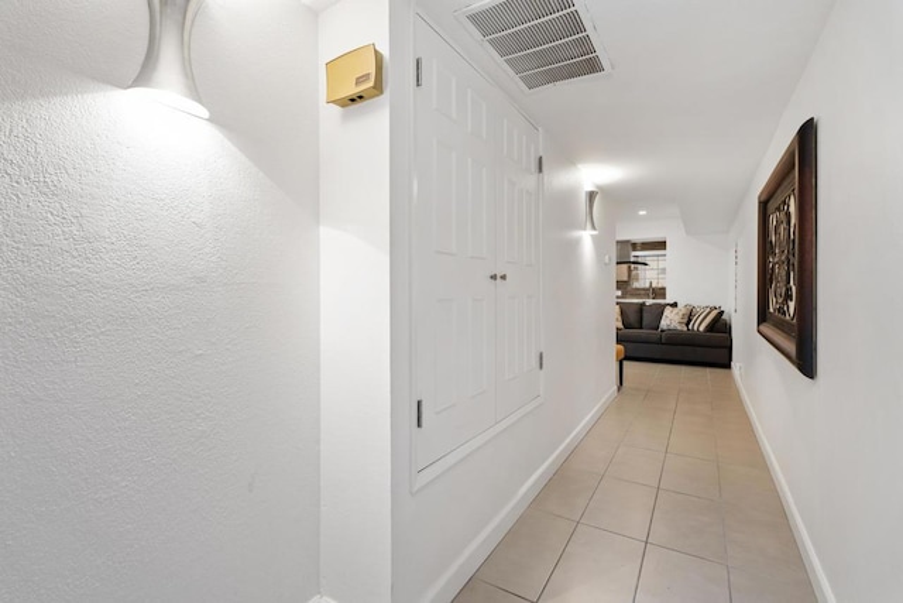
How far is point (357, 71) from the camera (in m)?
1.28
